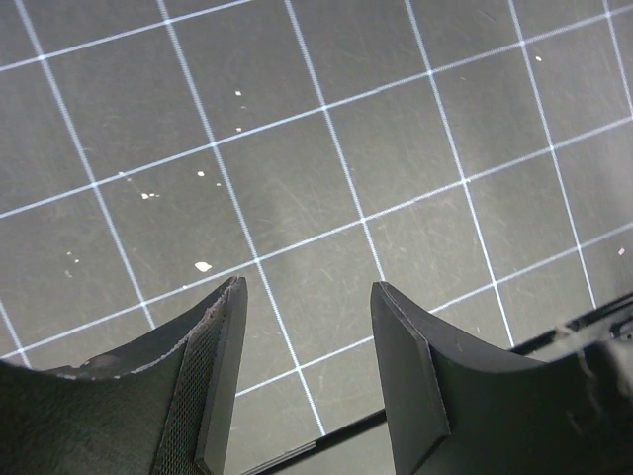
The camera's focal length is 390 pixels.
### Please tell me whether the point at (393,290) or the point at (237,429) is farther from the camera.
The more distant is the point at (237,429).

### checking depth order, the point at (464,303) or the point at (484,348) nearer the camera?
The point at (484,348) is nearer the lens.

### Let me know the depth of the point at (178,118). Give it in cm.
I'd estimate 33.1 centimeters.

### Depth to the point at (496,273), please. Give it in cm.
Looks like 39.2 centimeters.

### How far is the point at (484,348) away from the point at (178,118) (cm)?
Roughly 32.0 centimeters.

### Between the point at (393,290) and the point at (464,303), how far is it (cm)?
Around 29.2 centimeters, point to point.

